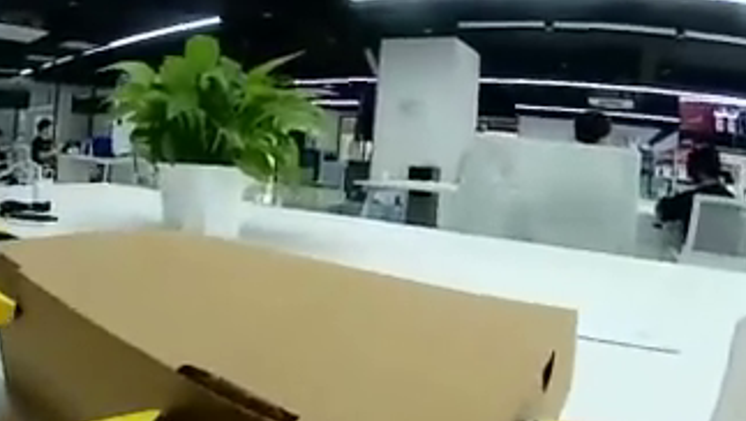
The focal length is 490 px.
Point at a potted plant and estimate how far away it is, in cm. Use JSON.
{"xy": [213, 119], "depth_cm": 71.8}
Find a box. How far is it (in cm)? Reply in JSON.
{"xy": [347, 405], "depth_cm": 10.4}
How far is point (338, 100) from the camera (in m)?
5.812
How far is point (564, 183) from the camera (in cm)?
105.7
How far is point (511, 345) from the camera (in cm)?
13.5
